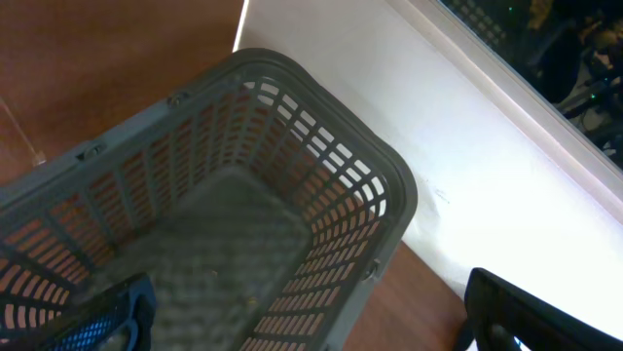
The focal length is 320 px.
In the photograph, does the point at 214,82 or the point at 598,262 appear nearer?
the point at 214,82

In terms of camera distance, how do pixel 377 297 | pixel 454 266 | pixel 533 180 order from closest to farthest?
pixel 533 180, pixel 377 297, pixel 454 266

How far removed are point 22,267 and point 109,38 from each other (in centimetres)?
30.2

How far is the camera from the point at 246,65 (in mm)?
405

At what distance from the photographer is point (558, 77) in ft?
6.845

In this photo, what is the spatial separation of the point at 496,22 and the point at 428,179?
2.137 metres

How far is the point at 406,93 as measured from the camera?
1.704 feet

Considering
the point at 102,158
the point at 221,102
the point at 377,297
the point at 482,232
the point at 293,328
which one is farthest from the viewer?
the point at 377,297

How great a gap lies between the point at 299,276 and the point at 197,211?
20.7 cm

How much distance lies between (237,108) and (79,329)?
1.387 feet

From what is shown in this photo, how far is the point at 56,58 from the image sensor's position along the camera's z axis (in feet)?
1.276

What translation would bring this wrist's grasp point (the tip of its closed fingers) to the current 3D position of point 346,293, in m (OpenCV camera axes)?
(0.035, 0.088, 0.232)

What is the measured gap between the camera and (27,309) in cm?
32.8

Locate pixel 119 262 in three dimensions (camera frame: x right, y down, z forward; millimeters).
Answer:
(-284, 127, 460)

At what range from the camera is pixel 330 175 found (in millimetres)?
497

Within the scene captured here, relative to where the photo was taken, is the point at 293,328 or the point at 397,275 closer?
the point at 293,328

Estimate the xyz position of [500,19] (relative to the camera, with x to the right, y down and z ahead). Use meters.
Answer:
(1.271, -1.062, 2.115)

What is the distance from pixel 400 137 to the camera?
581 mm

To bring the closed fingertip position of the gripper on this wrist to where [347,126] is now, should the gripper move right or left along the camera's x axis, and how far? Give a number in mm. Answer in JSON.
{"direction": "right", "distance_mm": 48}

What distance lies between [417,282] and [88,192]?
2.094ft

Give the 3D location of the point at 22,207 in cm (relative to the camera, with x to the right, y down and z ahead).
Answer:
(-23.4, 2.5, 25.2)

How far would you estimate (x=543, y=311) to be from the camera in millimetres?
70

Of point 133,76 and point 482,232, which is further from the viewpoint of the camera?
point 482,232

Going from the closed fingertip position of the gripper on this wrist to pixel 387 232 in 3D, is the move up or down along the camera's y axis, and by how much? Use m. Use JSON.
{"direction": "down", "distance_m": 0.033}

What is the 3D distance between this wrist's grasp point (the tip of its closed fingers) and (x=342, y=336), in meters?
0.240

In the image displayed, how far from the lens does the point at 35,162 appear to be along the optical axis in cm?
46.6

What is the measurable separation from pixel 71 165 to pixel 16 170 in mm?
286
